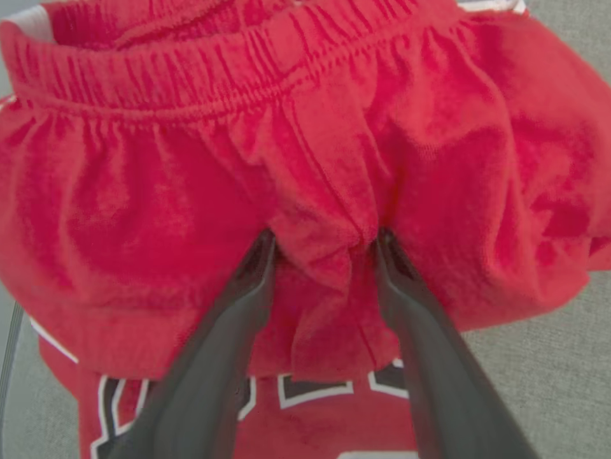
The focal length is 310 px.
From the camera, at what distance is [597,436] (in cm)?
13.2

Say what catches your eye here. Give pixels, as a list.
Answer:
- garment [163, 210]

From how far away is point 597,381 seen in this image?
0.133 metres

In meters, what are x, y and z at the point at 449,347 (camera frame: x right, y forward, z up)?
(0.031, 0.065, -0.025)

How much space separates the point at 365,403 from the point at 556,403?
0.338 feet

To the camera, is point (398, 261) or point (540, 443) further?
point (540, 443)

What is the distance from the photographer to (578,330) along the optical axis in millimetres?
135

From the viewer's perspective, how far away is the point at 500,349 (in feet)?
0.452

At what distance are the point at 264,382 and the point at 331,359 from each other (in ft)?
0.081

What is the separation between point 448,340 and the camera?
6.6 cm

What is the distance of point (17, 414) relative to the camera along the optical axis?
174 millimetres

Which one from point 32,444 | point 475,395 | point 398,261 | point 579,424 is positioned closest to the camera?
point 475,395

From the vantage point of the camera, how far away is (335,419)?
0.103m

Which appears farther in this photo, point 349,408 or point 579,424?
point 579,424

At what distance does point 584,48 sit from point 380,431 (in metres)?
0.210

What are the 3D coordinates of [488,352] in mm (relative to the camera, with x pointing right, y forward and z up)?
(83, 138, -56)

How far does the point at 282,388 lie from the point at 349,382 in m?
0.022

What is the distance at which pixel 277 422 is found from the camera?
10.4 cm
